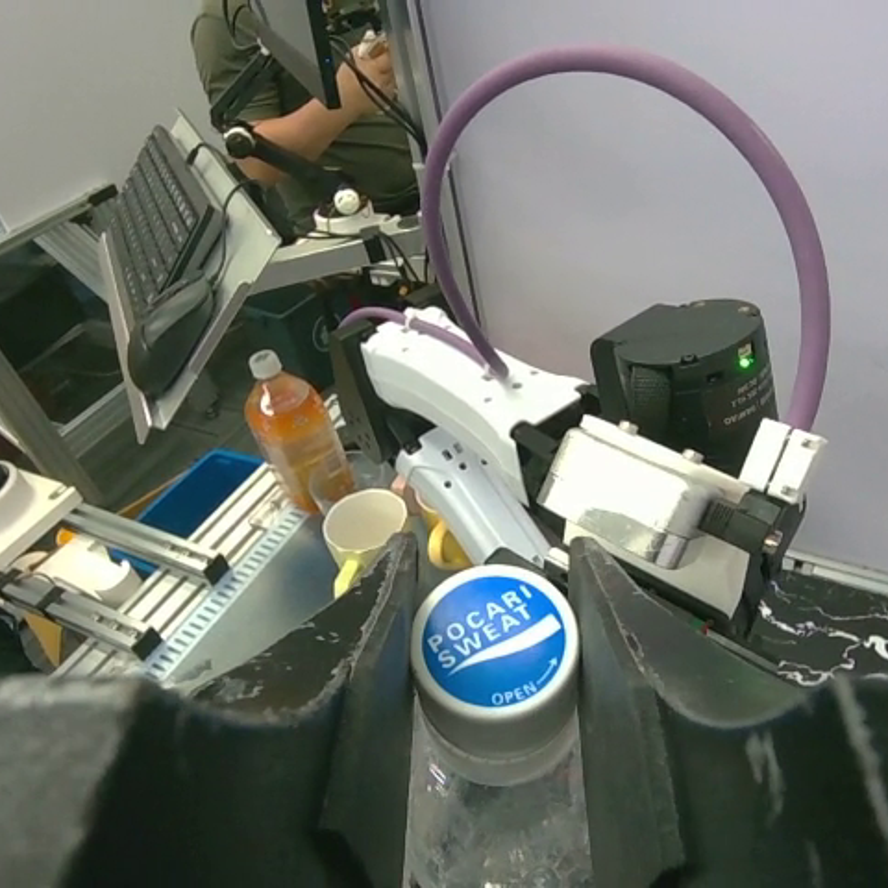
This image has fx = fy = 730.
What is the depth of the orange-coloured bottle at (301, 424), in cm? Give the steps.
Physical span ≈ 8.2 cm
Edges: (260, 445), (326, 412)
Span in pixels = √((326 - 260)² + (445 - 412)²) = 74 px
Distance = focal length × physical span / span in pixels = 730 × 8.2 / 74 = 80.9 cm
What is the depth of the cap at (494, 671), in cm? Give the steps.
Physical span ≈ 3.3 cm
Edges: (494, 565), (494, 761)
Span in pixels = 761 - 565 = 196 px
Distance = focal length × physical span / span in pixels = 730 × 3.3 / 196 = 12.3 cm
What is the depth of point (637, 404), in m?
0.264
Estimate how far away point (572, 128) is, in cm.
61.5
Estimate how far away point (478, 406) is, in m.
0.411
